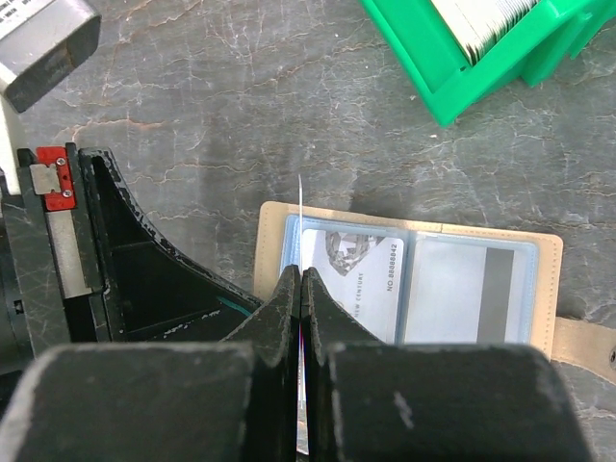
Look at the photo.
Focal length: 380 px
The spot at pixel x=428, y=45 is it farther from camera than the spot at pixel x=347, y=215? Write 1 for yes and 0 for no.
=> 0
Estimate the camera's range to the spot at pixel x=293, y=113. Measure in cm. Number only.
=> 23.7
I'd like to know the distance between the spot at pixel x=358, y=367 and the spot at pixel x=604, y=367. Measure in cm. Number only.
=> 21.2
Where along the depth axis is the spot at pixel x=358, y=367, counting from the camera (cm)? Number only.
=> 3.3
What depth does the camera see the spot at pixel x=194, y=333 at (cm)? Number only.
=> 16.7
